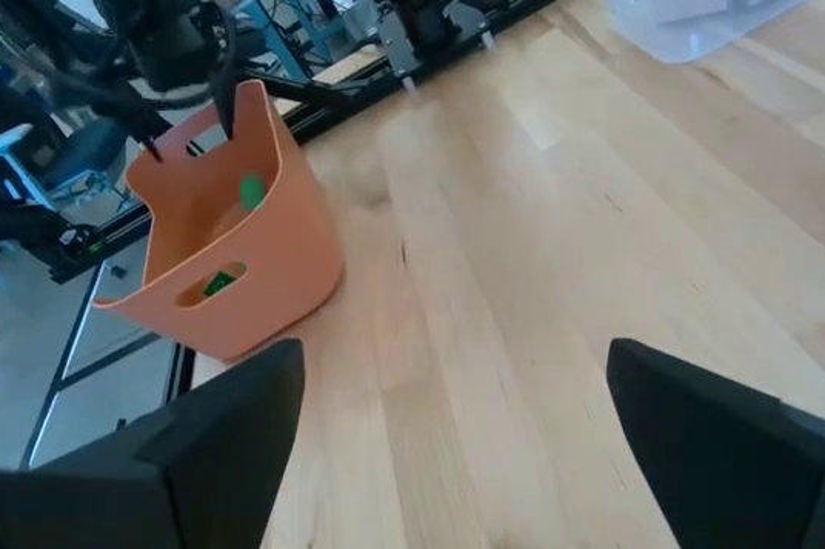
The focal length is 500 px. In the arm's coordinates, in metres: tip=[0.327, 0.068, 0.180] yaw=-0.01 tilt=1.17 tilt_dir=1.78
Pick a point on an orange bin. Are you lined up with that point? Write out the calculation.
Orange bin: pixel (270, 245)
Spot straight below the gripper: below the image
Offset right in the image: about -0.173 m
Offset up in the image: about 0.201 m
Image right, in the arm's axes = (cos(yaw), sin(yaw)) = (cos(-0.01), sin(-0.01)) = (1.000, -0.010)
Image up, in the arm's axes = (-sin(yaw), cos(yaw)) = (0.010, 1.000)
Move = offset right * image right + offset up * image up = -0.173 * (1.000, -0.010) + 0.201 * (0.010, 1.000) = (-0.171, 0.203) m
New position = tip + move = (0.327, 0.068) + (-0.171, 0.203) = (0.156, 0.271) m
Length of the move = sqrt((-0.171)^2 + 0.203^2) = 0.265 m
Lined up (within 0.02 m)? 0.265 >= 0.02, so no
